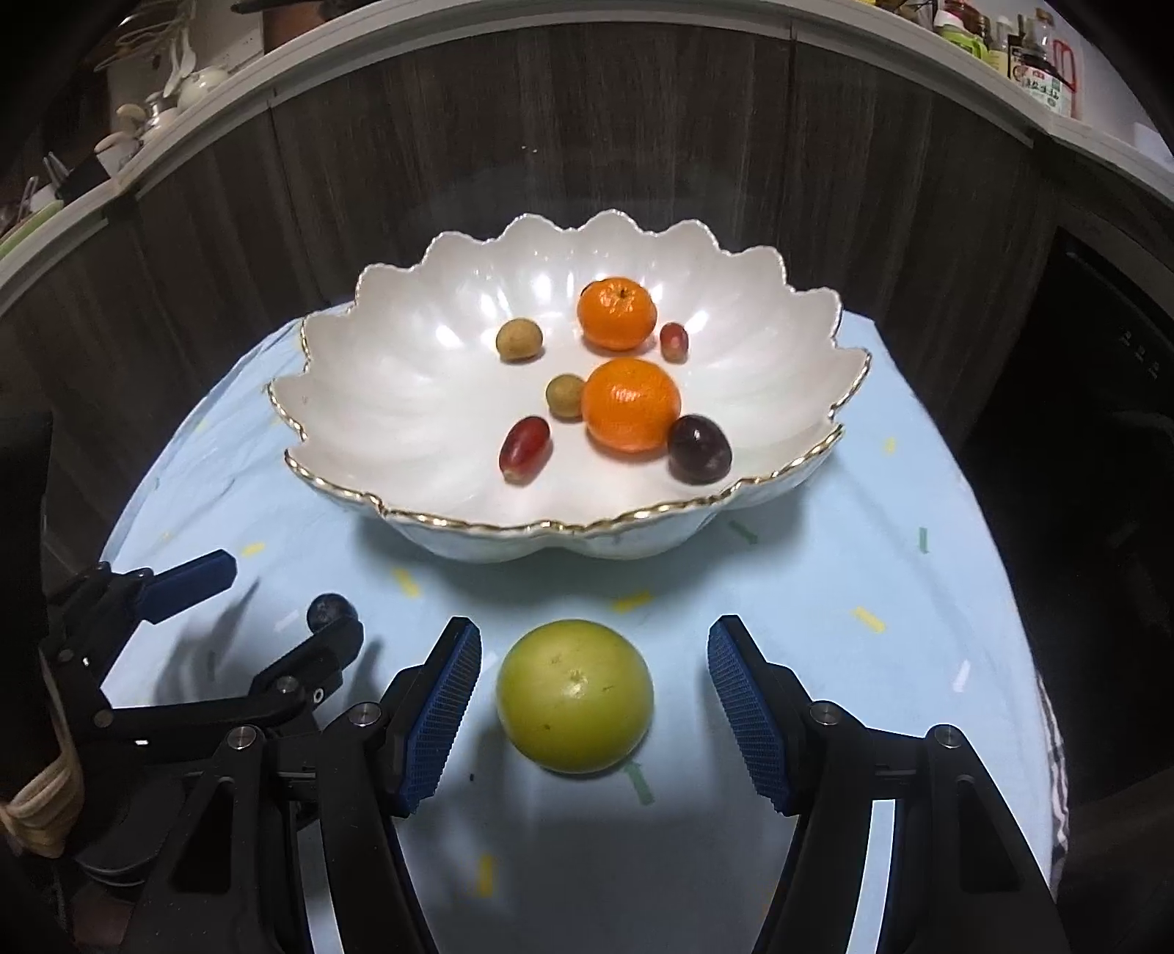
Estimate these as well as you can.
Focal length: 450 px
How wide does the hand have to open to take the mandarin @ [629, 398]? [metres] Tell me briefly.
About 0.043 meters, judging by the image.
farther from camera: the white scalloped bowl or the green fruit @ [572, 684]? Tell me briefly.
The white scalloped bowl, it's more distant.
Compare the tan round fruit @ [519, 339] with the mandarin @ [629, 398]: which one is closer to the camera? Tell me briefly.
The mandarin sits closer.
